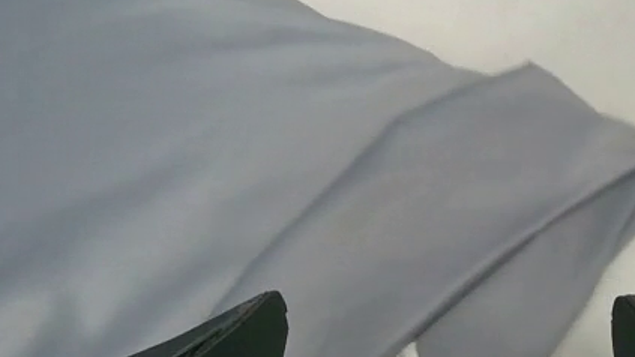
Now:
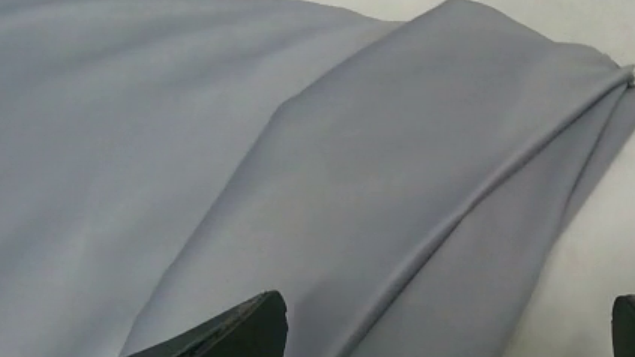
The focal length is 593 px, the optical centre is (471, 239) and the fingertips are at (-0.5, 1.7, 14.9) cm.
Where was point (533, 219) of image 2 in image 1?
[595, 247]
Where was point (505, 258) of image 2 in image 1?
[571, 273]
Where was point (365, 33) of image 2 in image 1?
[458, 77]
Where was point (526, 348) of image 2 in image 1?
[575, 347]
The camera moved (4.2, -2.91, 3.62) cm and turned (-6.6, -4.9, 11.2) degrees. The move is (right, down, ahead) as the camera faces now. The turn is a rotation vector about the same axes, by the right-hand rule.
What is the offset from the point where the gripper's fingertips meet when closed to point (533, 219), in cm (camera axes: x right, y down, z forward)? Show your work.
Same point in image 1: (595, 247)
Lens distortion: small
With the camera's turn undone = (595, 247) rotated by (6.6, 4.9, -11.2) degrees = (642, 148)
Shift in x = 642 - 533 = 109 px
Pixels from centre = 642 - 471 = 171 px
Depth = (focal length * move right - pixels from centre * move ahead) / shift = (593 * 4.2 - 171 * 3.62) / 109 = (2490.6 - 619.02) / 109 = 1871.58 / 109 = 17.2 cm
Right of the camera = (x - centre x) * depth / focal length = (533 - 471) * 17.2 / 593 = 1.8 cm
Down from the camera = (y - centre y) * depth / focal length = (219 - 239) * 17.2 / 593 = -0.6 cm
Offset = (right, down, depth) - fingertips = (1.8, -0.6, 17.2) - (-0.5, 1.7, 14.9) = (2.3, -2.3, 2.3) cm
Between the fingers? no
